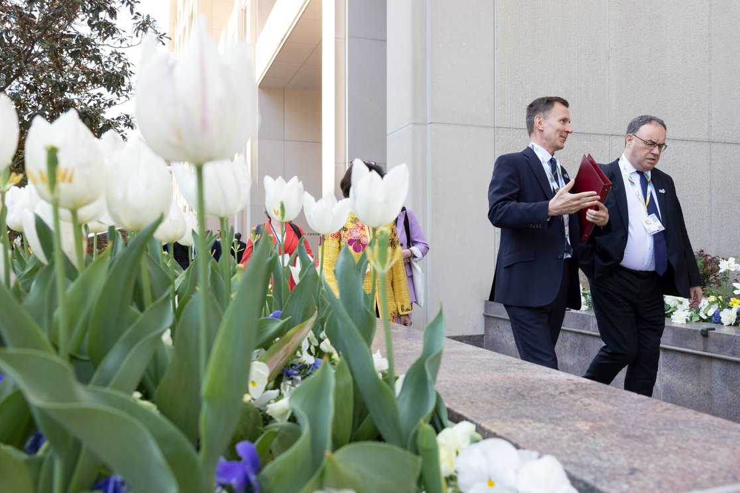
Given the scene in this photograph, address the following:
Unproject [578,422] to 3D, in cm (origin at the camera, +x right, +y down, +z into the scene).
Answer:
(40, 34, 125)

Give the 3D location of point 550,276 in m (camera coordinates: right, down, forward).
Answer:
(1.07, 0.18, 3.82)

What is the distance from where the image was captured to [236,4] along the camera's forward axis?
19.1 metres

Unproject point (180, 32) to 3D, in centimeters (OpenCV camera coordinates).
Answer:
(-1198, -1352, 4040)

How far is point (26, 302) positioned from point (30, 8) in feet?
26.9

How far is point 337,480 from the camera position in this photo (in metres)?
0.73

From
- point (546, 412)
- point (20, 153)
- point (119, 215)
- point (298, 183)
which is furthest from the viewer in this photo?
point (20, 153)

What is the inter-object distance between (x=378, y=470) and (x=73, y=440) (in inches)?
13.4

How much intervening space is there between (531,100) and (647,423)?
616cm

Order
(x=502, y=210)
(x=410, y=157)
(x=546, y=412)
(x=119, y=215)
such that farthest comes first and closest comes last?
(x=410, y=157), (x=502, y=210), (x=546, y=412), (x=119, y=215)

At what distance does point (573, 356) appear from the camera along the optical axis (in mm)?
5723

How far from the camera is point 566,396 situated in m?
1.46

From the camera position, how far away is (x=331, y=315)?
4.31ft

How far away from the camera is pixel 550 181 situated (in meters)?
4.03

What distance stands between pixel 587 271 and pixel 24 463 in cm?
381

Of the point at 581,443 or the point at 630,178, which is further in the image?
the point at 630,178

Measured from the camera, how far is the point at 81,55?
808 centimetres

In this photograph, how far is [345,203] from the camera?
1794 millimetres

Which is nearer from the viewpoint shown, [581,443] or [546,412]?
[581,443]

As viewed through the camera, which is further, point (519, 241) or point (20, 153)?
point (20, 153)

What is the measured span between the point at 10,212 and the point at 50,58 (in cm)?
763

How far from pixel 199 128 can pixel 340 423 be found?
1.57ft

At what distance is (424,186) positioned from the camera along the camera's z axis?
21.8ft
